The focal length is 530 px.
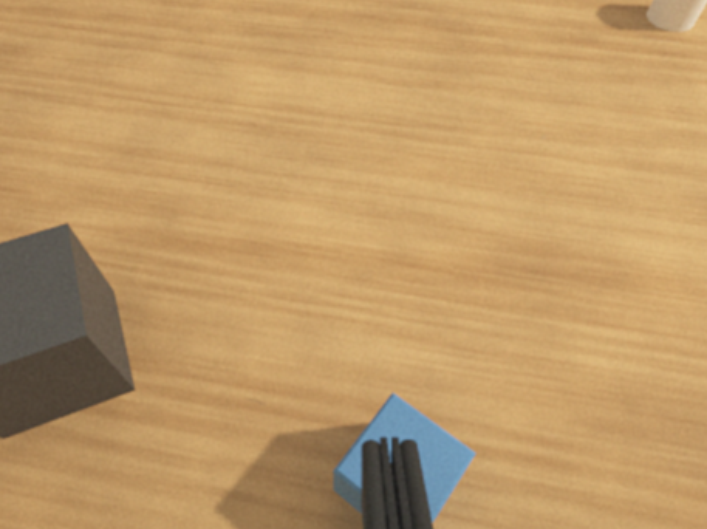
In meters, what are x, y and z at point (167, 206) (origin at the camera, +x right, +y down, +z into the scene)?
(-0.083, -0.026, 0.236)

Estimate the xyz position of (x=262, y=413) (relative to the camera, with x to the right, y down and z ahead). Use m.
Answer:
(-0.032, 0.052, 0.186)

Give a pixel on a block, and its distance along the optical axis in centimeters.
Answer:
[432, 446], 15.3 centimeters

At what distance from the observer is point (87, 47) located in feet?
0.980

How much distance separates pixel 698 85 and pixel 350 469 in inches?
10.91

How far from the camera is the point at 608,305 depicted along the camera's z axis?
21.3 centimetres

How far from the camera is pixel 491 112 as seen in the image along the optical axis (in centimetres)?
27.4

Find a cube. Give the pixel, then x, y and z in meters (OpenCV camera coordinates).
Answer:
(20,333), at (-0.096, 0.020, 0.152)

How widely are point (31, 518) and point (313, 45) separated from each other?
25.8cm

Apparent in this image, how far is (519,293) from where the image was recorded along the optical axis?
0.215 metres

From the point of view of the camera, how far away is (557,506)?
17.2 centimetres

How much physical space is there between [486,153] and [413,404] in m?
0.130

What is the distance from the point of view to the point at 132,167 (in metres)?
0.248

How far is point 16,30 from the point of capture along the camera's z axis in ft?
1.006

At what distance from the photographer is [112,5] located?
322 mm
